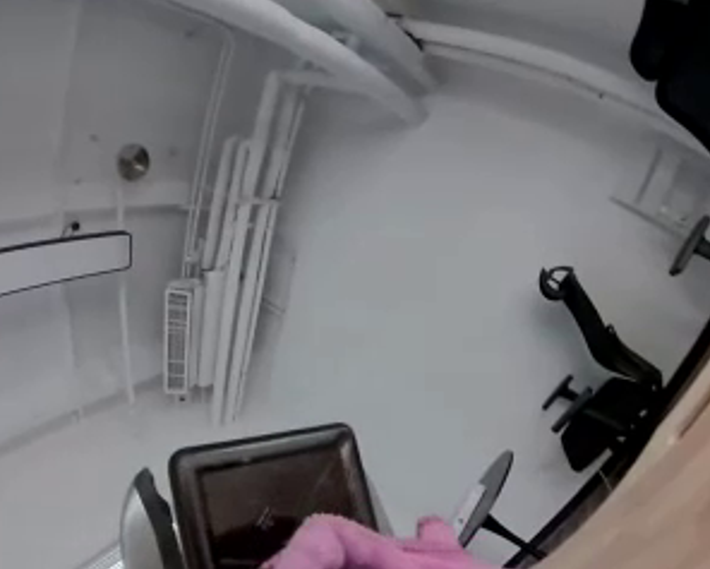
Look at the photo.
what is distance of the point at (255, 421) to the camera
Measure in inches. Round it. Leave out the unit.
118

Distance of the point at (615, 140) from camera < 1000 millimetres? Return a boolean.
False

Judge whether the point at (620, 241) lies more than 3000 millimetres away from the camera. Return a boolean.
False

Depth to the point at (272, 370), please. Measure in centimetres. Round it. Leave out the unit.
301

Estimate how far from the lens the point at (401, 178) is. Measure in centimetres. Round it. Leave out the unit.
225

